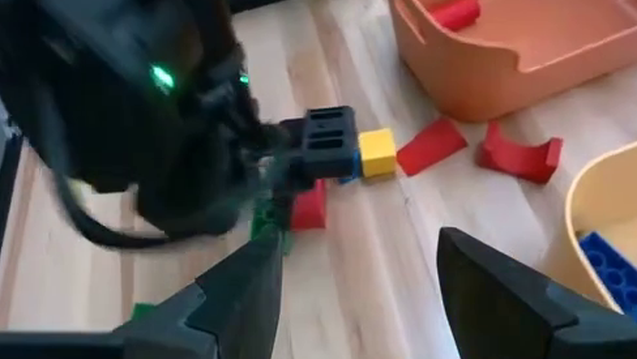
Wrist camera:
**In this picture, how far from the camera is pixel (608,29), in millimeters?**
Around 434 mm.

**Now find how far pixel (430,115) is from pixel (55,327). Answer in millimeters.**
Around 395 mm.

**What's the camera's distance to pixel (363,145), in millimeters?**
Around 378 mm.

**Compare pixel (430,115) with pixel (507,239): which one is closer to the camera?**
Pixel (507,239).

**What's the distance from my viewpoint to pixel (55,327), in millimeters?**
Around 369 mm.

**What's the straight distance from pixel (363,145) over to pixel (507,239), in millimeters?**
Around 143 mm.

